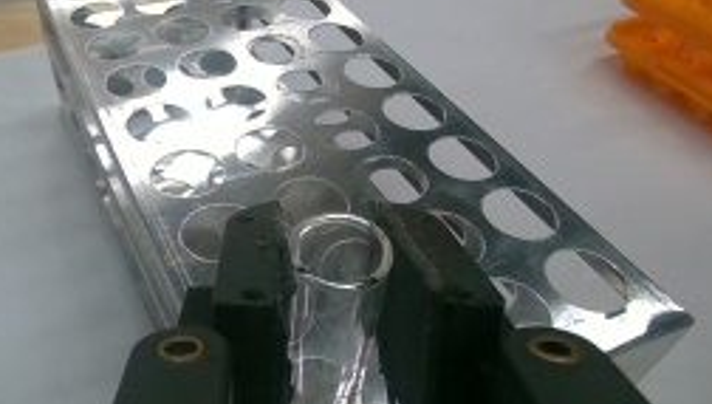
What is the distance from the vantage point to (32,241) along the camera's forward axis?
224 millimetres

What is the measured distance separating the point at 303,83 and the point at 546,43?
240 mm

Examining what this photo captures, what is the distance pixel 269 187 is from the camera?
0.155 m

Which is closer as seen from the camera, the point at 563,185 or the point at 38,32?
the point at 563,185

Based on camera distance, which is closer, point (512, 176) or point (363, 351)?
point (363, 351)

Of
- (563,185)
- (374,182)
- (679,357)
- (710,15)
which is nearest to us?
(374,182)

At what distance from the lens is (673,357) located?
0.228m

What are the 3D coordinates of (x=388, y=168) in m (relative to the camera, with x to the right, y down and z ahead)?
(0.008, -0.009, 0.166)

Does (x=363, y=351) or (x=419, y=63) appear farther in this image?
(x=419, y=63)

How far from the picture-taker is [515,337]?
7.7 centimetres

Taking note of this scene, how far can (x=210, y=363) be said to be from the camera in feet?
0.219

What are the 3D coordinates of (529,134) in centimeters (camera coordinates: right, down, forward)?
(8.3, -3.3, 31.9)

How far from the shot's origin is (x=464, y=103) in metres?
0.332

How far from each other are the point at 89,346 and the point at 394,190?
11.7cm

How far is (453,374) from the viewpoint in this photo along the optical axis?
8.0 cm

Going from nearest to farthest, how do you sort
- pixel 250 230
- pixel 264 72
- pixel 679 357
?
pixel 250 230, pixel 264 72, pixel 679 357

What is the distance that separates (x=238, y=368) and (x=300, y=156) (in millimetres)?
94

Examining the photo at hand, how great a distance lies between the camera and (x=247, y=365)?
0.253 feet

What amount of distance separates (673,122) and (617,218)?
0.090 metres

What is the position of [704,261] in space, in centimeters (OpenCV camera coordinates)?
(13.8, 2.5, 26.7)

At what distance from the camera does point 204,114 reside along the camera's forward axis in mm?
174

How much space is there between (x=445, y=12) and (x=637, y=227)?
0.191m

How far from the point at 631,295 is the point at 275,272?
3.78 inches
